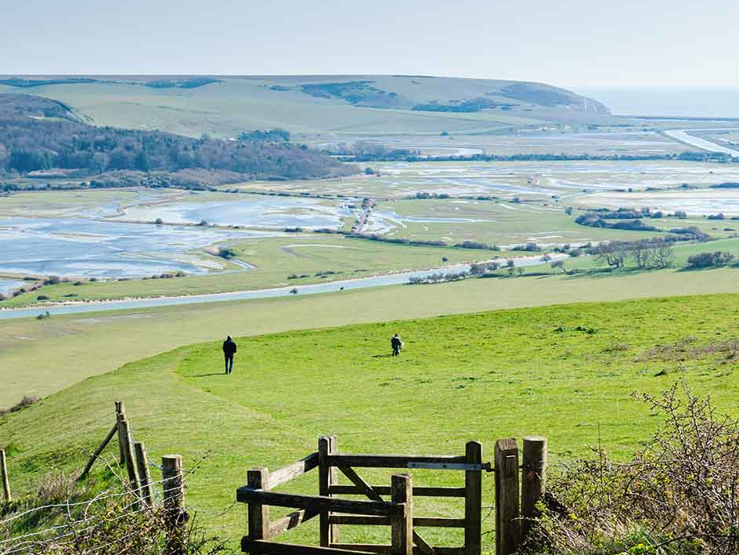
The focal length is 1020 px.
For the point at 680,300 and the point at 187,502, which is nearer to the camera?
the point at 187,502

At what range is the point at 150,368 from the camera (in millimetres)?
43776

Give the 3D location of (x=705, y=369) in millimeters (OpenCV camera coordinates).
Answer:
(10869, 2995, 32891)

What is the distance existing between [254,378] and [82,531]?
29.0 metres

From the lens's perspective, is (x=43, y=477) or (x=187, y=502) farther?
(x=43, y=477)

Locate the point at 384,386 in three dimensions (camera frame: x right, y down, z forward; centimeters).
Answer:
(54, 381, 3550)

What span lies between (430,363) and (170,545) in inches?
1195

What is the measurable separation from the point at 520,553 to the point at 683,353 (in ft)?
85.9

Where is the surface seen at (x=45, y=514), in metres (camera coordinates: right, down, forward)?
(-5.76, 4.22, 17.90)

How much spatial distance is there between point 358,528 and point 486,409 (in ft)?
40.2

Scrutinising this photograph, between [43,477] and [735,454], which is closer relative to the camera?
[735,454]

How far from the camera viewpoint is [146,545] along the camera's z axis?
1111 centimetres

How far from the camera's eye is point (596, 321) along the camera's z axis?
1933 inches

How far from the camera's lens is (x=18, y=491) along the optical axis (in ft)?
73.3

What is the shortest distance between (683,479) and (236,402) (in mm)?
24170

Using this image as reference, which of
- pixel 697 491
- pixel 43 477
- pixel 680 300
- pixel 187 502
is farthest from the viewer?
pixel 680 300

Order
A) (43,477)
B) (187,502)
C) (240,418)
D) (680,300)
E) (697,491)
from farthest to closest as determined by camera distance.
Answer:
(680,300)
(240,418)
(43,477)
(187,502)
(697,491)

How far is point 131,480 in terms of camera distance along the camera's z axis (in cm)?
1420

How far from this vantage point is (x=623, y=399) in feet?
94.5

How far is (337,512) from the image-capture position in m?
12.0

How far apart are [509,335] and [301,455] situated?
25.8 meters

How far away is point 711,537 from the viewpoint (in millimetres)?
9131

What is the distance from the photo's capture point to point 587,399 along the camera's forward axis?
29273mm
